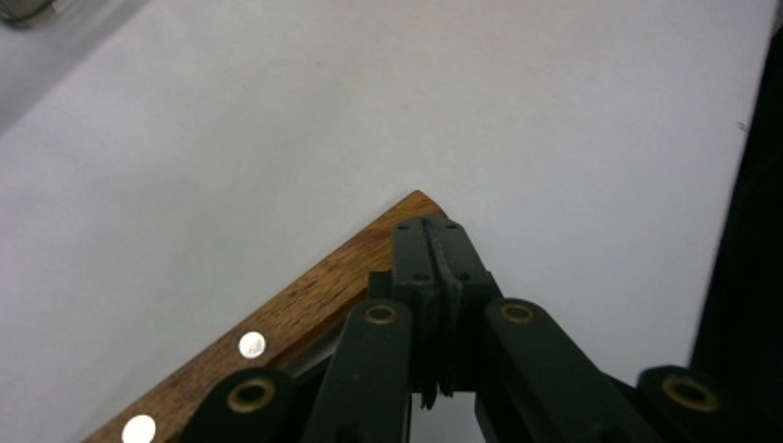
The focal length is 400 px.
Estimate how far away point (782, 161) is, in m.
0.145
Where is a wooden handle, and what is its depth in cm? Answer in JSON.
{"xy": [311, 305], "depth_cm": 9.0}
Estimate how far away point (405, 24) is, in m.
0.152
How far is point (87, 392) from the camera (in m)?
0.102
